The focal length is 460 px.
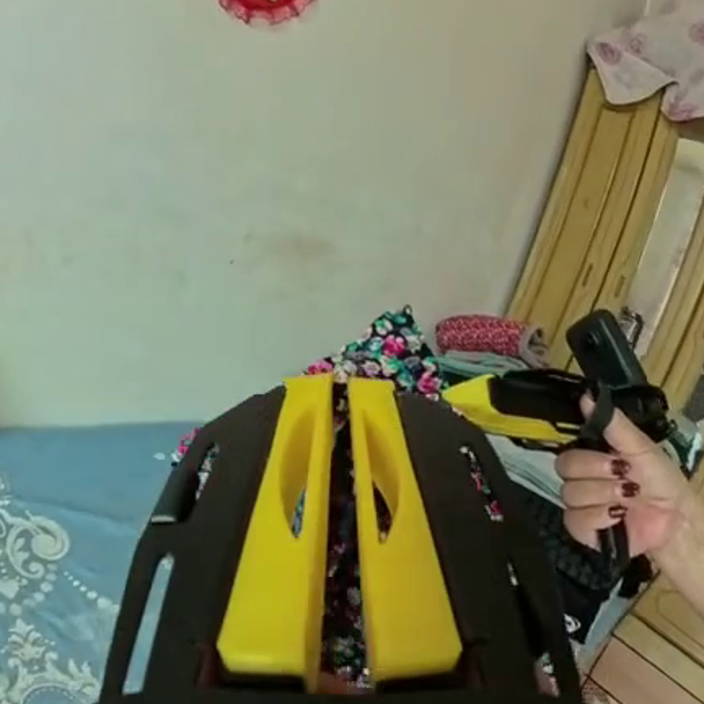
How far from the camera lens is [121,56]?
0.948 metres

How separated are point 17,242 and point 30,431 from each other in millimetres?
548

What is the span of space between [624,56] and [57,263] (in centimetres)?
283.5

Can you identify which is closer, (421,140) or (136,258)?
(136,258)

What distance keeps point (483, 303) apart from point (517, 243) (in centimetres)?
39.8

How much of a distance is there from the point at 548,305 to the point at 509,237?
0.448m

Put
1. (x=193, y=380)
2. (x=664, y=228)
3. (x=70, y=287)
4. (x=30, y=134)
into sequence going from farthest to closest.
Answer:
(x=664, y=228)
(x=193, y=380)
(x=70, y=287)
(x=30, y=134)

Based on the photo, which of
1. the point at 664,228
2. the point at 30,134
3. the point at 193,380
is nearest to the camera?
the point at 30,134

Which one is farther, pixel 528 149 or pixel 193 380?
pixel 528 149

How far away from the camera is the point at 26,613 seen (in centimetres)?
65.7

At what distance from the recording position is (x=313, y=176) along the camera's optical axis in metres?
1.473

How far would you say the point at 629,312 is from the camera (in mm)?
2124

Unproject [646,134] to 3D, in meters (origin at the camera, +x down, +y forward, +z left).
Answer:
(-1.172, 1.982, -1.538)

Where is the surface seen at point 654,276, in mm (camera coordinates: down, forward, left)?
(-414, 2045, -1546)

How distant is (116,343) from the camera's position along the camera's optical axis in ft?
4.165

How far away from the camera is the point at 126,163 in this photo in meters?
1.087

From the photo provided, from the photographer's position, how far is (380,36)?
1.373 m

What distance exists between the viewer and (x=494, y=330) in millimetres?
1927

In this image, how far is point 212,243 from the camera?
53.19 inches

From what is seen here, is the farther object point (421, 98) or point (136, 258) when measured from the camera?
point (421, 98)

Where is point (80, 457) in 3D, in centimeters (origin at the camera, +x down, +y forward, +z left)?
(28.4, 113.4, 76.6)

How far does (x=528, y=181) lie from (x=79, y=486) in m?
2.400

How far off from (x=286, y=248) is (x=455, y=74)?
39.45 inches
